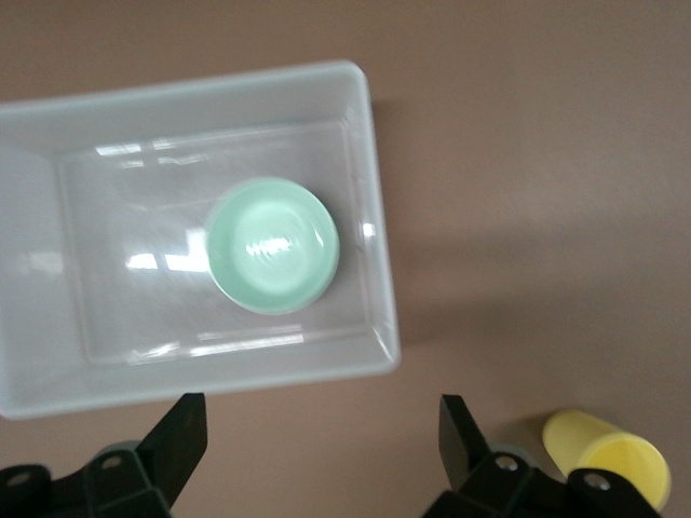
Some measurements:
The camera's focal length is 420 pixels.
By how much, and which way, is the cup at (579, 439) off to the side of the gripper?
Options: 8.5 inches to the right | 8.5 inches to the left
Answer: 8.5 inches to the right
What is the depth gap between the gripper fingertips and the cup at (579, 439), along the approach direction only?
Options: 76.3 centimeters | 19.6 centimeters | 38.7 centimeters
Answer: 19.6 centimeters
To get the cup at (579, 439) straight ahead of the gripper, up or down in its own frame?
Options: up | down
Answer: down
